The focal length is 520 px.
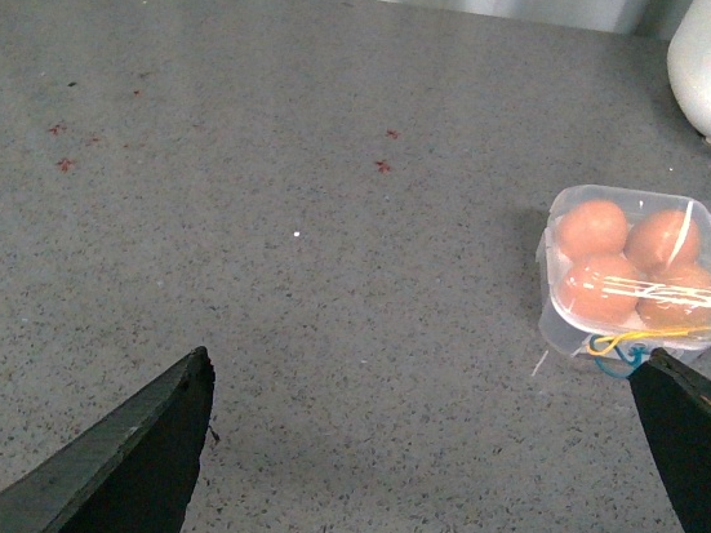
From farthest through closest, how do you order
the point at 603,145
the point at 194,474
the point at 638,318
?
1. the point at 603,145
2. the point at 638,318
3. the point at 194,474

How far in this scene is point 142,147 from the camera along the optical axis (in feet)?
1.42

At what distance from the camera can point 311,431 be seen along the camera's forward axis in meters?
0.27

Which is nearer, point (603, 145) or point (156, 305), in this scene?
point (156, 305)

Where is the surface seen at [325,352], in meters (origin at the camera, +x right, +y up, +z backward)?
(-0.017, -0.051, -0.305)

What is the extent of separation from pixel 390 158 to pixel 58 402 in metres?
0.29

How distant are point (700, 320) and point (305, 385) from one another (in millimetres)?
218

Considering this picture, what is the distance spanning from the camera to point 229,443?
0.882ft

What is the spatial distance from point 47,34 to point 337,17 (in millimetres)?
321

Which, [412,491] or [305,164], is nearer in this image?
[412,491]

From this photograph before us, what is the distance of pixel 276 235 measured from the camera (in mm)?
369

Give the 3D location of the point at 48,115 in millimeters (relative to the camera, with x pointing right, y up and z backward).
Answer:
(-270, 133, -459)

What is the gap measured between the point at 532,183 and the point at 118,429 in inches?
15.52

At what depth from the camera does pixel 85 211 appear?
379 mm

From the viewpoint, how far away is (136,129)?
1.471 ft

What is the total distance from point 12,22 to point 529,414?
660 mm

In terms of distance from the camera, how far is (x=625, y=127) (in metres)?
0.48

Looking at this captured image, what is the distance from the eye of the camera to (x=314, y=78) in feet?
1.71

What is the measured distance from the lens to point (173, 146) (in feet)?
1.43

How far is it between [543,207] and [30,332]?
1.182 ft

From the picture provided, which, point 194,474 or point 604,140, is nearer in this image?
point 194,474

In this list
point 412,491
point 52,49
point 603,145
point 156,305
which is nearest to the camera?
point 412,491

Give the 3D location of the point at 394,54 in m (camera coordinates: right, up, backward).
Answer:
(0.043, 0.233, -0.561)
